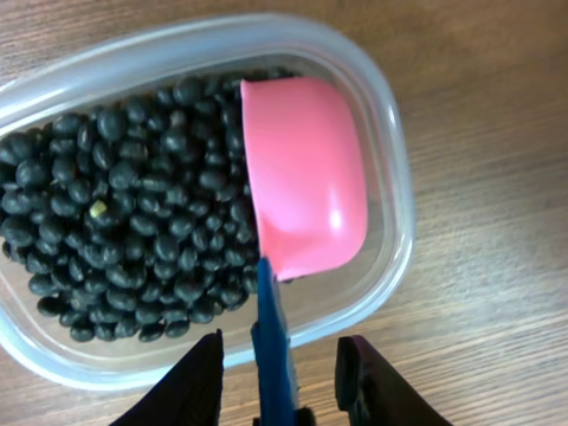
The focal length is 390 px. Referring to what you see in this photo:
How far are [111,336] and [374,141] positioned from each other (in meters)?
0.129

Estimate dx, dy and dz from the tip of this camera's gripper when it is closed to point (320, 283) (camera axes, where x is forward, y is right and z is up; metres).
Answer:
(0.063, 0.015, 0.006)

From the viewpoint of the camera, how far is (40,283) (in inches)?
5.57

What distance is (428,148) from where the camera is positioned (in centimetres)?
20.6

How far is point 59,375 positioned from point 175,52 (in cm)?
12.9

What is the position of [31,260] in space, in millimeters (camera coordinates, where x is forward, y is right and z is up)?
(135, -89, -17)

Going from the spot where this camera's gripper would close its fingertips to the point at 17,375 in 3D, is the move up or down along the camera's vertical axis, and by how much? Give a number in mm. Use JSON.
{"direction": "down", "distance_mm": 65}

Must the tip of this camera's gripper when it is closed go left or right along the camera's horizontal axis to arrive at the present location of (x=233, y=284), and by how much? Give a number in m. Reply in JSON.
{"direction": "left", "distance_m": 0.022}

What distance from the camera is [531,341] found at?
0.862 ft

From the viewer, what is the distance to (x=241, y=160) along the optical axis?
0.155m

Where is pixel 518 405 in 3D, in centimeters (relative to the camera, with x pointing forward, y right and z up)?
(28.4, 17.6, -14.4)

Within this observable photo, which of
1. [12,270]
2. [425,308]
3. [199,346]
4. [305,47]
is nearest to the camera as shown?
[199,346]

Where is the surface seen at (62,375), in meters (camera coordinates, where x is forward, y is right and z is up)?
(0.149, -0.087, -0.064)

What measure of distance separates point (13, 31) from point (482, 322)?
30.6 cm

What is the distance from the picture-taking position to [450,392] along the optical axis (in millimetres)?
272

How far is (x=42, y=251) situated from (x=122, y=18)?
4.25 inches

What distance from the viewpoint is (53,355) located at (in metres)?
0.150

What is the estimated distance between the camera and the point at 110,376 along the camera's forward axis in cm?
15.4

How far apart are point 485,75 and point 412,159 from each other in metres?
0.055

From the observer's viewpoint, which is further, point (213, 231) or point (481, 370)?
point (481, 370)

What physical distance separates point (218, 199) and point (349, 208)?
0.055 meters

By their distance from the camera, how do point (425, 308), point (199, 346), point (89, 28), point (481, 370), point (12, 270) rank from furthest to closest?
point (481, 370)
point (425, 308)
point (89, 28)
point (12, 270)
point (199, 346)

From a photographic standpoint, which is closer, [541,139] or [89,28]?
[89,28]

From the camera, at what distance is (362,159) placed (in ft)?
0.445

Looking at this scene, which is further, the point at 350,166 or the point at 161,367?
the point at 161,367

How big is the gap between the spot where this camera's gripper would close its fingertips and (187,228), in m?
0.073

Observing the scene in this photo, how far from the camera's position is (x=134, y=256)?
0.476ft
